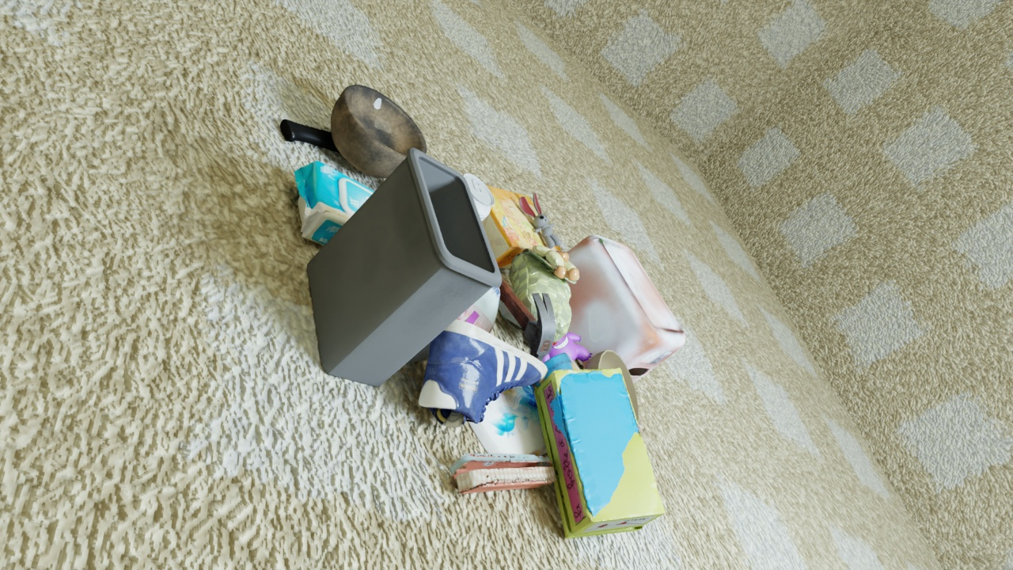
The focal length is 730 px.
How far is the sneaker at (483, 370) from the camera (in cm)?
95.3
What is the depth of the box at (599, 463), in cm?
101.5
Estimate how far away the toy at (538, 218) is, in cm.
135.4
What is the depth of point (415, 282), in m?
0.823
